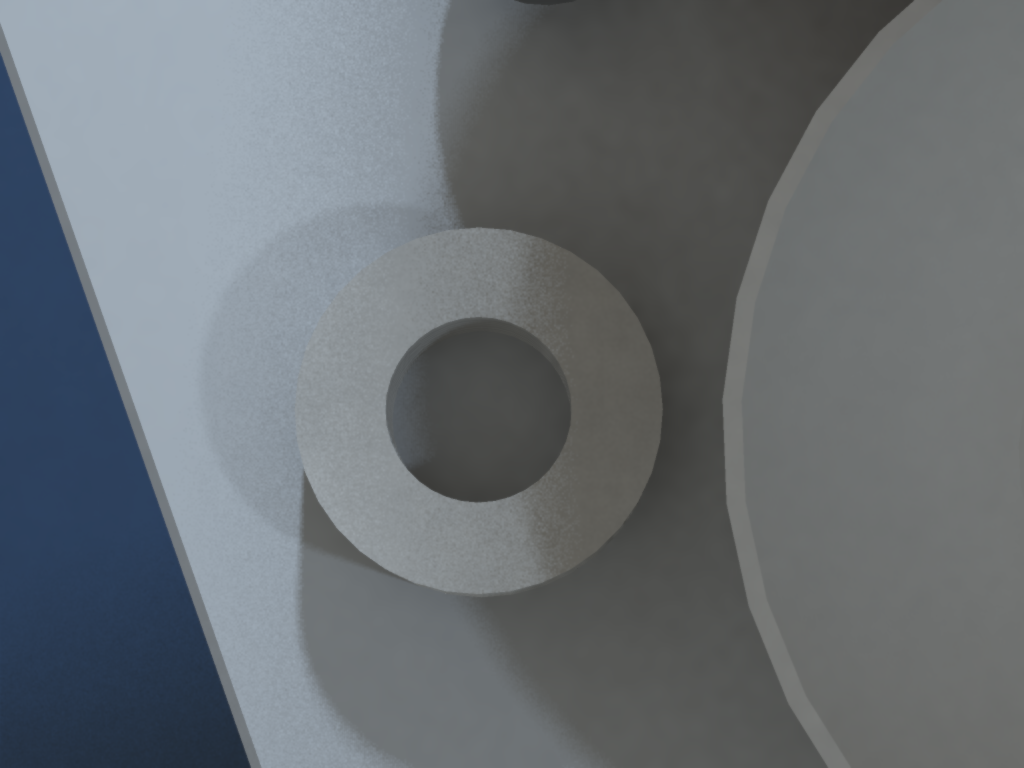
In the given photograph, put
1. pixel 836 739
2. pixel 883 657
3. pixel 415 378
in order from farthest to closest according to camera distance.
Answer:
pixel 415 378 → pixel 883 657 → pixel 836 739

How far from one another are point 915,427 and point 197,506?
0.419 feet

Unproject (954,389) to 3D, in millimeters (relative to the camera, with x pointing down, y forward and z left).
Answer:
(1, 467, -78)

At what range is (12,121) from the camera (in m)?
1.416

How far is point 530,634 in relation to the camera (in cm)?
47.0

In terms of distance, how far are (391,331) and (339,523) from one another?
3.4cm

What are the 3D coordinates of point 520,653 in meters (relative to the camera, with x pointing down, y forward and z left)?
(0.048, 0.469, -0.002)

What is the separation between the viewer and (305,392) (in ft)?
1.496

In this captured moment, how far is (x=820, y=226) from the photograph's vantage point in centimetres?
43.7

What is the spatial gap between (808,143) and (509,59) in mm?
78

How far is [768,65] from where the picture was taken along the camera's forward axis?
480 mm

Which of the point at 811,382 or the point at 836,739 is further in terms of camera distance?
the point at 811,382

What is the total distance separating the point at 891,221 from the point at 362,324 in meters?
0.092

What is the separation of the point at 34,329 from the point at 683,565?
977 mm

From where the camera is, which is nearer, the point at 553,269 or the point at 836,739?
the point at 836,739

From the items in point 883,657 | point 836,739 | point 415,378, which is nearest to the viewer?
point 836,739

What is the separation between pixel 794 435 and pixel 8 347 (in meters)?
1.013

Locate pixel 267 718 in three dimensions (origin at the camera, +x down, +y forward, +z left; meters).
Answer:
(0.059, 0.469, 0.043)

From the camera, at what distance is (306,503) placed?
0.473 metres

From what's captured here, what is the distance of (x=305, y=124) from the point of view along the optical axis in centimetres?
48.1

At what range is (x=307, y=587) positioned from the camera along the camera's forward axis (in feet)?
1.547

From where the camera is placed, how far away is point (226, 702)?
1380mm

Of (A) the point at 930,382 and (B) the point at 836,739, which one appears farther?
(A) the point at 930,382
